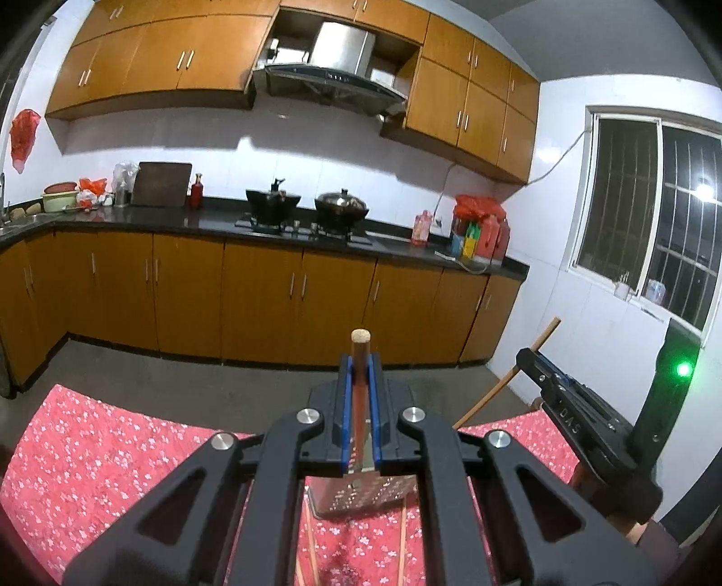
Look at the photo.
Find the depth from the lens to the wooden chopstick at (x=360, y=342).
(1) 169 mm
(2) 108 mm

2

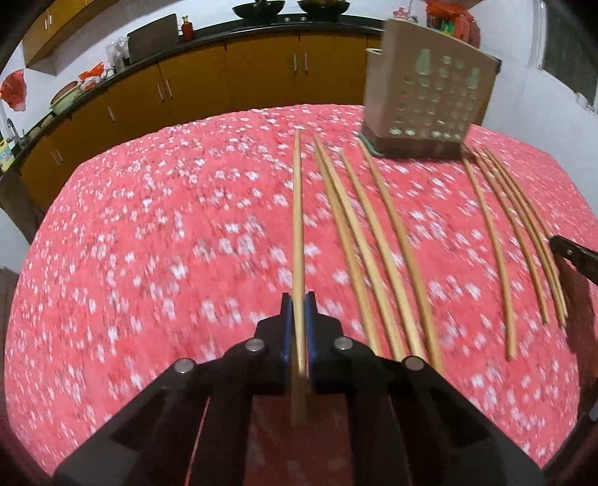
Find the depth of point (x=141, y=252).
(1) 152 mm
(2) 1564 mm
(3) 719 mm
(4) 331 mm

1

